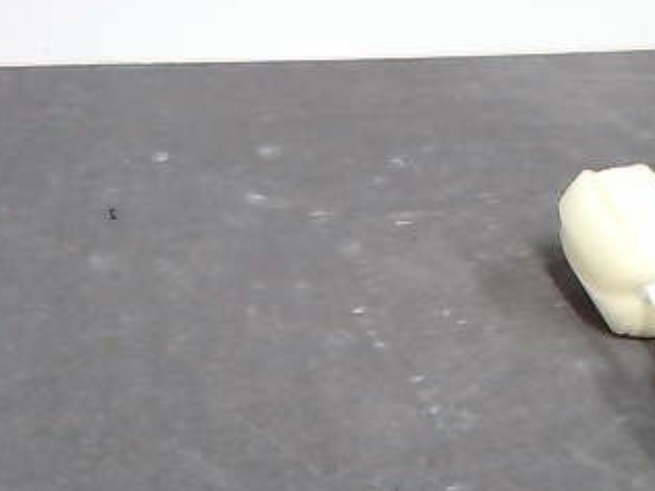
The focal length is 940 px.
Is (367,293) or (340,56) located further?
(340,56)

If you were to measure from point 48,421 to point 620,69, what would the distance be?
575 millimetres

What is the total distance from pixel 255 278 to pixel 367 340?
7.5cm

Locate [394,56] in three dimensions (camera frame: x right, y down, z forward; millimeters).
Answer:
(55, -151, 774)

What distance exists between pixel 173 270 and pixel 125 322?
4.9 cm

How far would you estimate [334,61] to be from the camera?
30.43 inches

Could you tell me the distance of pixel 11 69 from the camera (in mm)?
735

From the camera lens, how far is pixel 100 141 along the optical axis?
603mm

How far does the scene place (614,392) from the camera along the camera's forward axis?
1.196 ft

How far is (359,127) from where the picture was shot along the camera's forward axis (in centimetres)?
63.4

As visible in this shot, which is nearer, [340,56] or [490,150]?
[490,150]

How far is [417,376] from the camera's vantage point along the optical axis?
1.231ft

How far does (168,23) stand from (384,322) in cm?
40.3

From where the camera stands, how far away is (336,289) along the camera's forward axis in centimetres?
44.0

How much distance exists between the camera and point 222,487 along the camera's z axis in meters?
0.315

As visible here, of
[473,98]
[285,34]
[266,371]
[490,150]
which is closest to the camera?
[266,371]

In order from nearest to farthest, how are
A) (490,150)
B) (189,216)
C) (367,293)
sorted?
(367,293)
(189,216)
(490,150)

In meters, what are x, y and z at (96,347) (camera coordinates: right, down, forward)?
(-0.095, 0.042, 0.393)

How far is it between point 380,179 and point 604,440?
0.258 metres

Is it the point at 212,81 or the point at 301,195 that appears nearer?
the point at 301,195

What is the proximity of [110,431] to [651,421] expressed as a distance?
7.95 inches

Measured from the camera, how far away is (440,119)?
2.144 ft

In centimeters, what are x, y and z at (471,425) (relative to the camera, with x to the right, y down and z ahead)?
(5.4, 6.7, 34.4)
